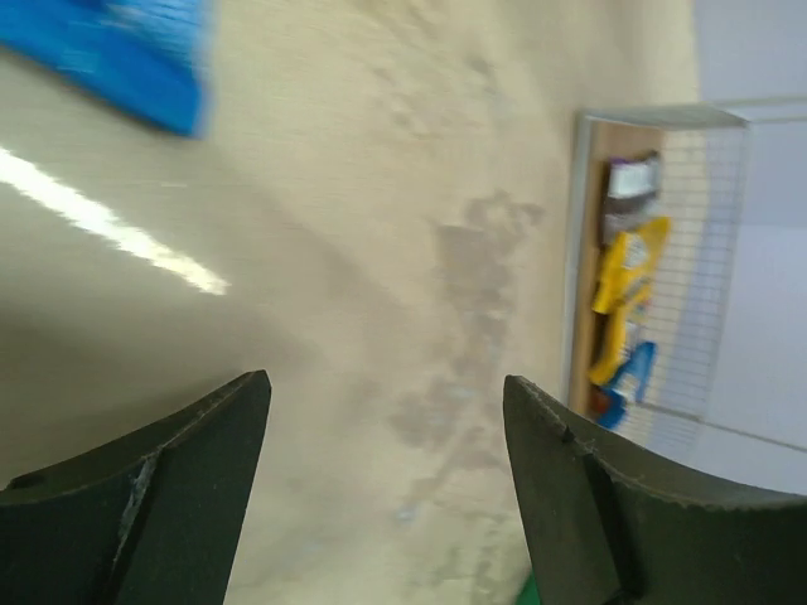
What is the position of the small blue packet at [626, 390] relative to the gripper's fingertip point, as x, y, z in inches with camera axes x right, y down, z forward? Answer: (7.0, 1.6, 9.5)
